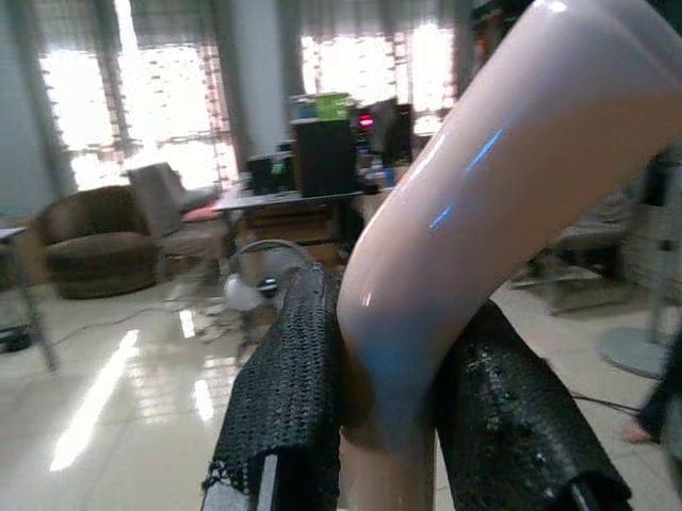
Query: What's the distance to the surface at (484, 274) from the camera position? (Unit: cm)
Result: I'd estimate 6.5 cm.
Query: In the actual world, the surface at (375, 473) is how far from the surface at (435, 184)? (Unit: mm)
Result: I'd say 57 mm.
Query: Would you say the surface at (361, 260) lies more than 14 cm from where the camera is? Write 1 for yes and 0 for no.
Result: 0
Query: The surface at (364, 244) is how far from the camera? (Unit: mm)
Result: Roughly 73 mm from the viewpoint.
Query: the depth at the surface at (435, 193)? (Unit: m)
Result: Around 0.065 m.
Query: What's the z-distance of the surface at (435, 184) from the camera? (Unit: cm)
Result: Depth: 6.5 cm.
